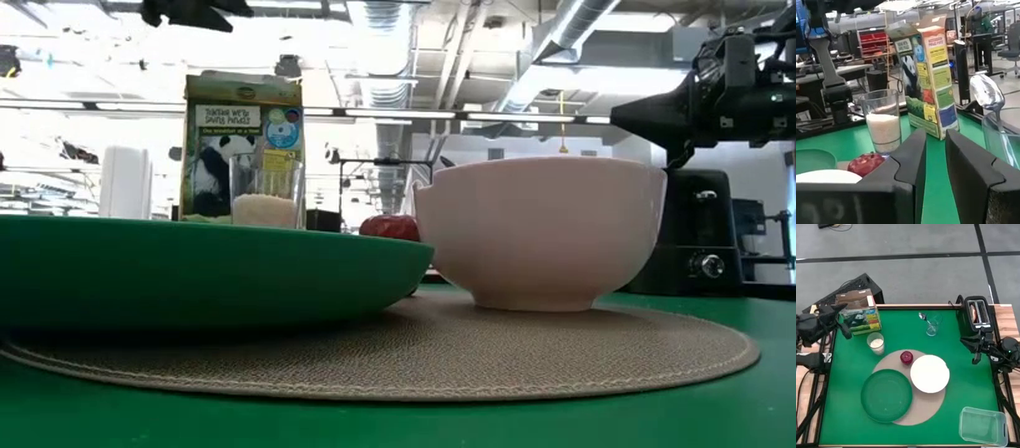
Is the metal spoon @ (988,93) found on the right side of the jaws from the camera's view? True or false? true
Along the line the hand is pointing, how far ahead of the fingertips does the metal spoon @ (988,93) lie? 19.8 centimetres
